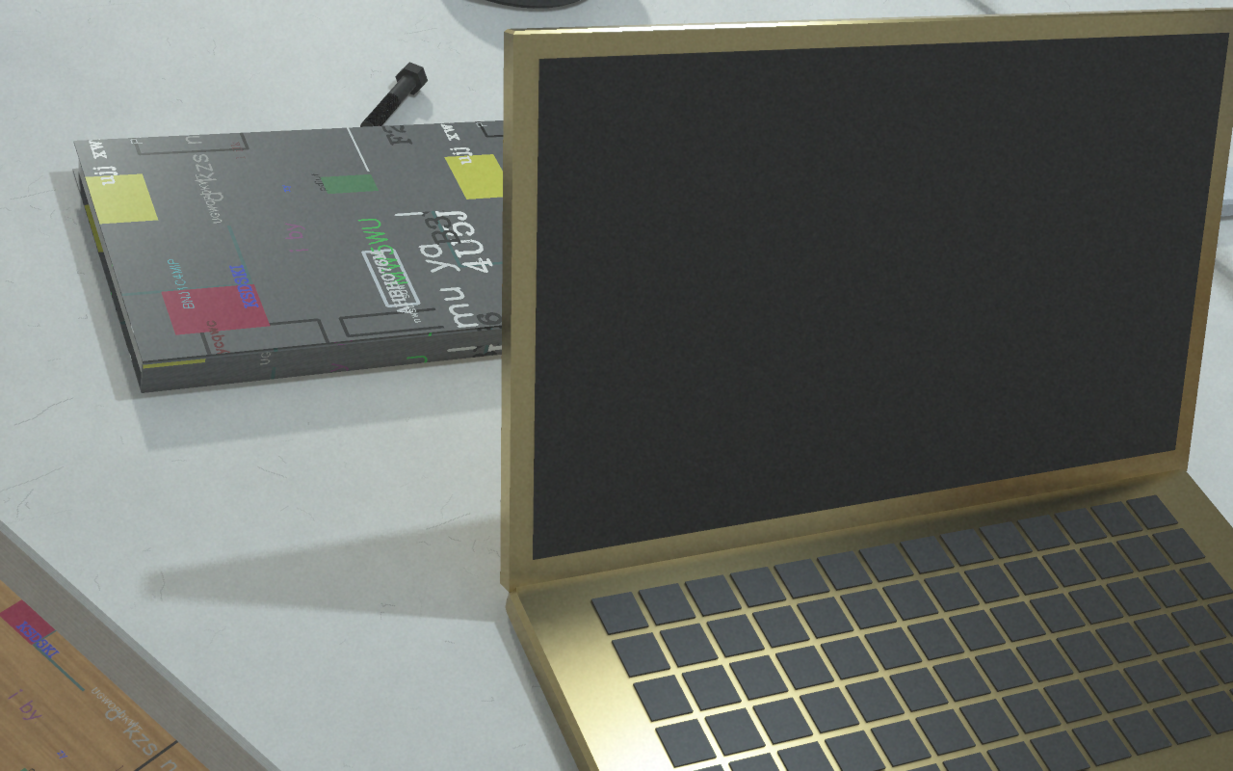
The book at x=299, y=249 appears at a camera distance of 73.1 centimeters.
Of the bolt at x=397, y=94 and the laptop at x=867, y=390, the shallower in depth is the laptop.
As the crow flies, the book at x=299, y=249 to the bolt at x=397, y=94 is 13.8 centimeters.
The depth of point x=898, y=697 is 63.2 centimeters.
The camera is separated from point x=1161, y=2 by 112.4 centimeters.
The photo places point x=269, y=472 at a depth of 65.8 centimeters.
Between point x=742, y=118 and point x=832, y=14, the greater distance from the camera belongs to point x=832, y=14.
